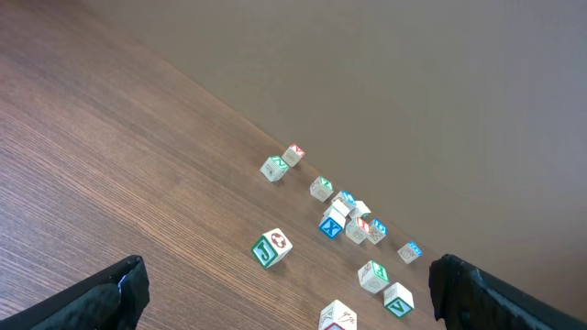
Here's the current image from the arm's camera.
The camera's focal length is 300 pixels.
Q1. In the camera image, which way should you move to go from the pale wooden cube near (x=373, y=279) toward the green-lettered cube near (x=273, y=169), right or left? Format: JSON
A1. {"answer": "left"}

Q2. If the pale wooden cube near (x=373, y=279) and the green-lettered cube near (x=273, y=169) swapped places, which way would the pale wooden cube near (x=373, y=279) have to move across the image, right or left? Format: JSON
A2. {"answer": "left"}

Q3. If this scene were split into depth-ordered layers for compositing, would the layer for the green-lettered cube near (x=273, y=169) sit below the layer for the plain pale cube near (x=337, y=315)? Format: JSON
A3. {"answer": "yes"}

Q4. Sorting items by how far they are from the camera, closest first, does the plain pale cube near (x=337, y=315) come after the green-lettered cube near (x=273, y=169)? Format: JSON
A4. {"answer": "no"}

